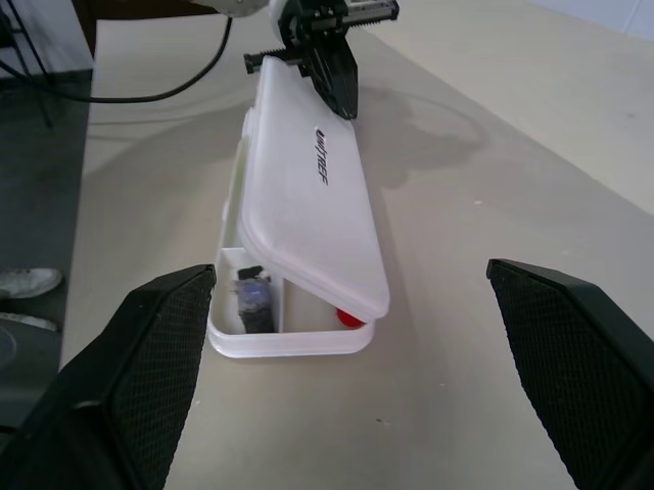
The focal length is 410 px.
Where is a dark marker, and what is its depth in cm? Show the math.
Position in the image: (252, 302)
Opposite edges: (250, 267), (259, 333)
Size in pixels = √((259 - 250)² + (333 - 267)²) = 67 px
True size ≈ 3.6 cm
Depth = focal length · true size / size in pixels = 410 · 3.6 / 67 = 22.0 cm
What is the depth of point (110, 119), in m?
0.386
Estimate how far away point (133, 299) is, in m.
0.073
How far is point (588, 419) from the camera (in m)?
0.065
